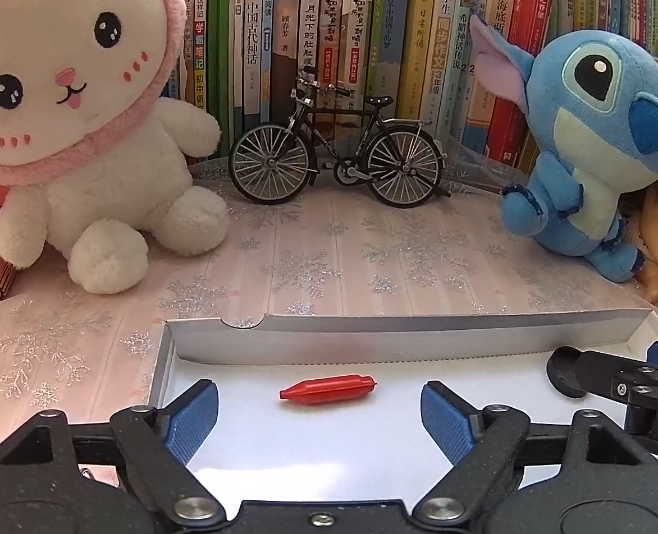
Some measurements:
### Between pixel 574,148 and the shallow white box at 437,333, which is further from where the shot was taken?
Pixel 574,148 is farther.

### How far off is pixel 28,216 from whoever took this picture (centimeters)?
It's about 20.7 centimeters away.

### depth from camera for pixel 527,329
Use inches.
Maybe 8.4 inches.

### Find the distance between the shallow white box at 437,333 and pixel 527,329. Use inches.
Looks like 2.2 inches.

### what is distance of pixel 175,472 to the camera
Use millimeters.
That's 67 millimeters.

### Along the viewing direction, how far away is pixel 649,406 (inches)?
4.3 inches or so.

